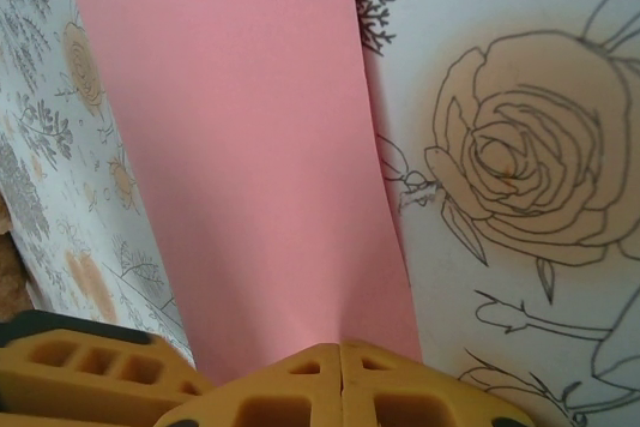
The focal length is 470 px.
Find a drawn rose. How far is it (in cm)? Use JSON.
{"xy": [82, 65], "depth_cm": 15.0}
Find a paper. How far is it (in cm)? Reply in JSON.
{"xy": [217, 11], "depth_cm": 8.5}
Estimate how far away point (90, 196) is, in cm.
19.6
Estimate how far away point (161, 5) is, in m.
0.098
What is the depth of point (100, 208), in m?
0.191
